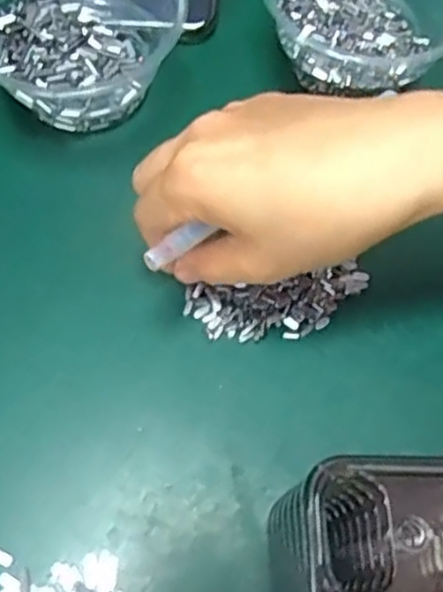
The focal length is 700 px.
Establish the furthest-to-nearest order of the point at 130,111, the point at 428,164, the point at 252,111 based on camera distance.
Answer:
the point at 130,111
the point at 252,111
the point at 428,164

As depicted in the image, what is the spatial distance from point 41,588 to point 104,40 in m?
0.284

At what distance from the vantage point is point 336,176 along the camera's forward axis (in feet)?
0.817

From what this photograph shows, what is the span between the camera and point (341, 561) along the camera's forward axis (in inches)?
8.83

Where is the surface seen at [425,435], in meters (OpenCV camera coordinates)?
(0.090, 0.061, 0.318)

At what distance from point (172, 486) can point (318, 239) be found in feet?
0.393

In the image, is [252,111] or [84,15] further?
[84,15]

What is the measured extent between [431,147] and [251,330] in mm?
119

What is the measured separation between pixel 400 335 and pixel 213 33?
8.15 inches

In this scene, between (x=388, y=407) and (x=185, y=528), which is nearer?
(x=185, y=528)

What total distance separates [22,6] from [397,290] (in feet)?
0.812

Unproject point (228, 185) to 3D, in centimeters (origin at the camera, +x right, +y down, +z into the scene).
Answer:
(0.2, -4.0, 25.6)

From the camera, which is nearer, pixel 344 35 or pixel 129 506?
pixel 129 506

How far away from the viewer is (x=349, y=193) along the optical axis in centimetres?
25.0

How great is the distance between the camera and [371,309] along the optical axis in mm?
339

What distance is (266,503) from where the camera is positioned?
29.3 cm

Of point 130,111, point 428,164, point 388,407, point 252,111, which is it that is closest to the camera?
point 428,164

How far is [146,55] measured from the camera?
385 millimetres

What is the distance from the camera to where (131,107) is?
37.3 centimetres

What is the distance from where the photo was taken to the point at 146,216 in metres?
0.295

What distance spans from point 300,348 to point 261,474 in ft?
0.200

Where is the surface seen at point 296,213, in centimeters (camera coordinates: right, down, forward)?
(2.7, -3.0, 25.4)

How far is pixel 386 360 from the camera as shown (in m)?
0.329
